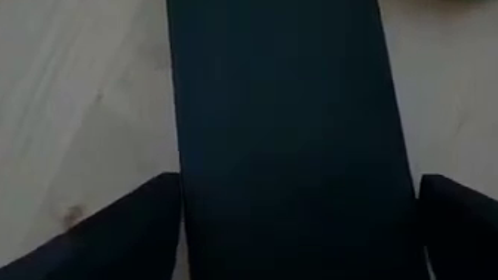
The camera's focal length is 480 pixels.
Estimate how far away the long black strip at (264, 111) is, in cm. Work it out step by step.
Physical size ~ 5.4 cm
Opposite edges: (178, 120), (395, 99)
Size in pixels = sqrt((395 - 178)**2 + (120 - 99)**2) = 218 px
Depth = focal length * physical size / size in pixels = 480 * 5.4 / 218 = 11.9 cm
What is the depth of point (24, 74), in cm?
13.5
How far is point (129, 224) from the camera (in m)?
0.078
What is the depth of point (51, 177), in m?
0.128
